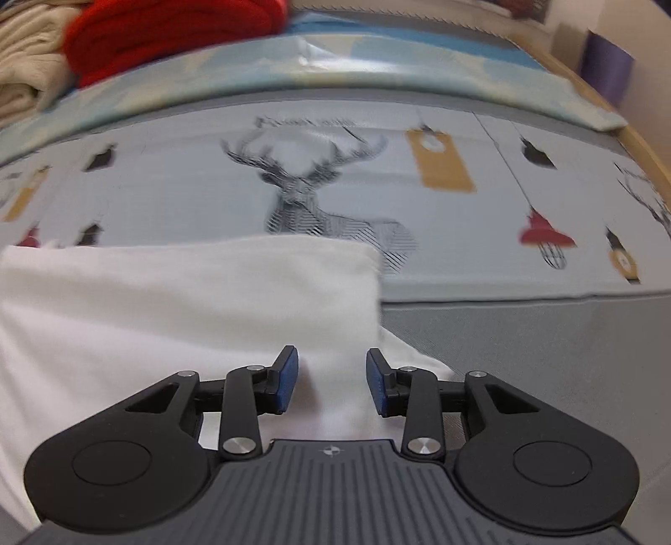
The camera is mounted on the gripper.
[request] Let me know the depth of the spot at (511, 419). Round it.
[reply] Approx. 6 centimetres
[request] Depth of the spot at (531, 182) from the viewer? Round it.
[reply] Approx. 31 centimetres
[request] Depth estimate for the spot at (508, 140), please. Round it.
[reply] Approx. 36 centimetres
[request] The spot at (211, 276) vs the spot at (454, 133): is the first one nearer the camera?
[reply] Yes
